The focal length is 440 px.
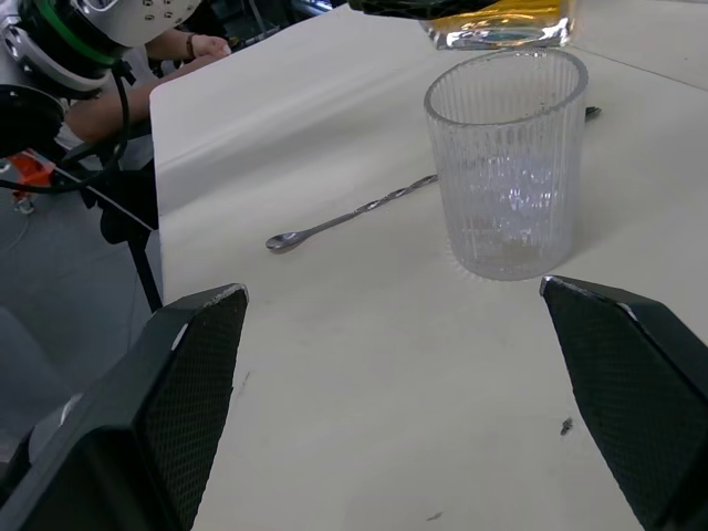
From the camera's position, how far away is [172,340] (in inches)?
2.70

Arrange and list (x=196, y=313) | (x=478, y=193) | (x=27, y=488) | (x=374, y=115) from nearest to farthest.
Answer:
(x=27, y=488) → (x=196, y=313) → (x=478, y=193) → (x=374, y=115)

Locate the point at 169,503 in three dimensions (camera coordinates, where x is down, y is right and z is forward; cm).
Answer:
(3.6, -2.8, 6.3)

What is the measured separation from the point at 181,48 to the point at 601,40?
0.998 meters

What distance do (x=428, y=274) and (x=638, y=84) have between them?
0.227 meters

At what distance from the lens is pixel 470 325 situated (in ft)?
0.716

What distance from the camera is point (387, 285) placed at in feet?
0.823

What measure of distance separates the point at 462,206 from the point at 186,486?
18.1cm

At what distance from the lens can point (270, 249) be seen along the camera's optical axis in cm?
30.1

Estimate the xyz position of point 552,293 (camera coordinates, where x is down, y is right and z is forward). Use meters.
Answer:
(0.008, 0.046, 0.101)

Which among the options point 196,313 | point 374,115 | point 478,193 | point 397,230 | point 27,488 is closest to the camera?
point 27,488

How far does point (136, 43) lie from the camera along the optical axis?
0.292 meters

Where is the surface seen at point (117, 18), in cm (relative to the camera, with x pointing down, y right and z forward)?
(-15.3, -15.1, 27.2)

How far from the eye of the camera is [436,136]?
0.659 ft

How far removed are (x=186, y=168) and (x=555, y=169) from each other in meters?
0.347

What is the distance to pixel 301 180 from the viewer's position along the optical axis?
0.352 m

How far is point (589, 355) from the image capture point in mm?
85

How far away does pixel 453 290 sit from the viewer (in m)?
0.237

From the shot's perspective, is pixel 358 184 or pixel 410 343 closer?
pixel 410 343

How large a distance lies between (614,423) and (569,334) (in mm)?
21

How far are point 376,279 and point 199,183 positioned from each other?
0.735ft

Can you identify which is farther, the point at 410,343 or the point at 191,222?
the point at 191,222
